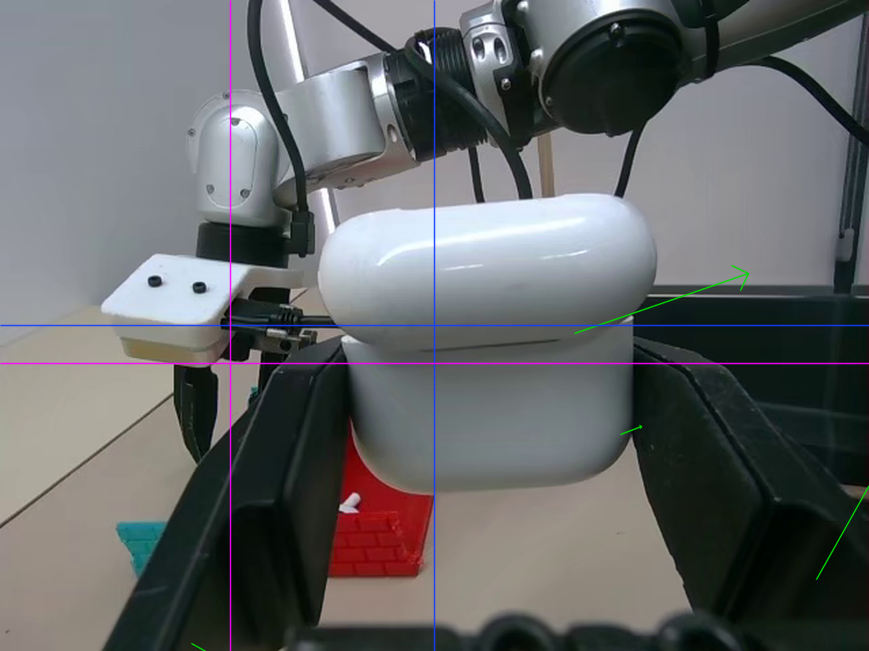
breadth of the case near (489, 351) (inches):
1.9
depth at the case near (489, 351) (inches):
3.5
